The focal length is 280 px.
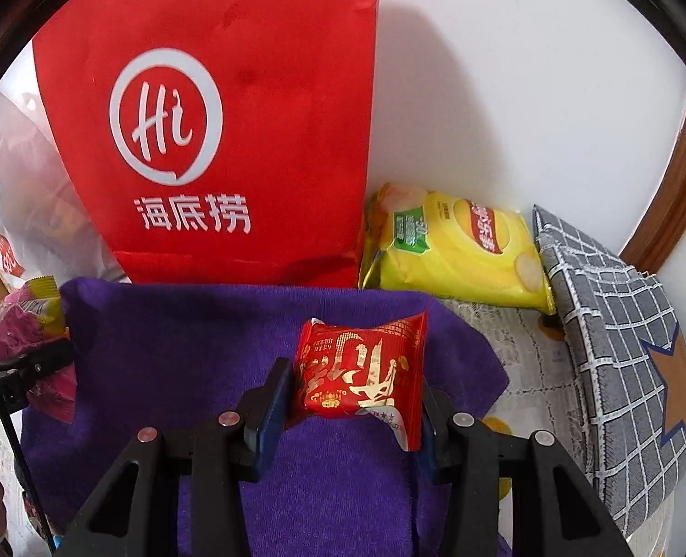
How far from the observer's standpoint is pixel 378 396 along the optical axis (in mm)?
82

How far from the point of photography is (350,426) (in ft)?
0.509

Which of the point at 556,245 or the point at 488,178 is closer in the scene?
the point at 556,245

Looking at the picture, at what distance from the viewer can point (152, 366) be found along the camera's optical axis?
0.174 metres

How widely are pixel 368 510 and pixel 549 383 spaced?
16.9 cm

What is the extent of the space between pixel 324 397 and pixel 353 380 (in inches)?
0.43

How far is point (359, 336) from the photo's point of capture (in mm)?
99

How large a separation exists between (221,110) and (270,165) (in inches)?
1.56

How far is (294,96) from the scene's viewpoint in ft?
0.341

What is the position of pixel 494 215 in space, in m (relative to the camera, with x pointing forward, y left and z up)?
(0.235, -0.141, 0.061)

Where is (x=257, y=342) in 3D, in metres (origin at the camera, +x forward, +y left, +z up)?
(0.193, 0.061, -0.045)

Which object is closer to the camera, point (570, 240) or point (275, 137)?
point (275, 137)

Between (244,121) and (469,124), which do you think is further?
(469,124)

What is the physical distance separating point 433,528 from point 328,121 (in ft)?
0.694

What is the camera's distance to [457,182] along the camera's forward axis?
0.264m

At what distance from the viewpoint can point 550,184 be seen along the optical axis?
24.7 cm

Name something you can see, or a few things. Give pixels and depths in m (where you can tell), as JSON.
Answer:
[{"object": "yellow chip bag", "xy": [455, 252], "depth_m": 0.207}, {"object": "cloth", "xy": [180, 349], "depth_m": 0.186}, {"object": "pink pack", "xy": [33, 330]}, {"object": "grey checked cushion", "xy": [625, 349]}, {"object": "red pack", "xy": [359, 372], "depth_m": 0.088}, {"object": "red bag", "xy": [231, 133], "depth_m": 0.118}]

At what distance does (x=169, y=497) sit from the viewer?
0.046m
